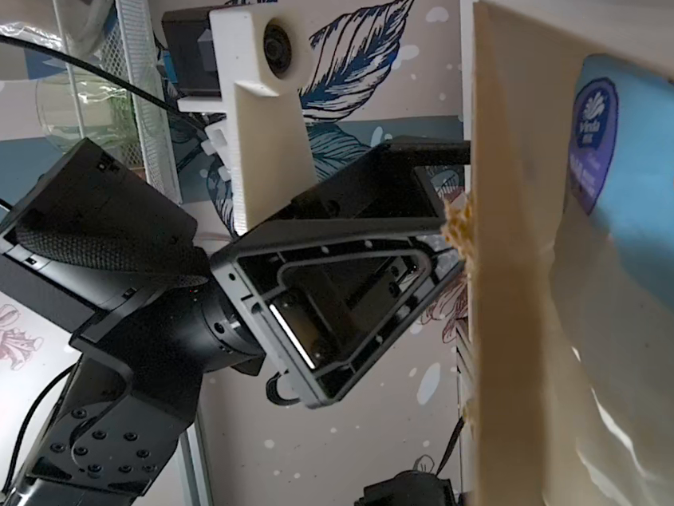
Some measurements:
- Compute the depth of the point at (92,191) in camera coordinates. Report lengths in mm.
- 256 mm
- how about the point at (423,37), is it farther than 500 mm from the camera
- yes
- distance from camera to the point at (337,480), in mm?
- 823 mm
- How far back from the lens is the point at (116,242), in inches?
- 10.2 in
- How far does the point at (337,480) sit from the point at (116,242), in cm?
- 65.4 cm
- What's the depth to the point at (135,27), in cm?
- 57.6 cm
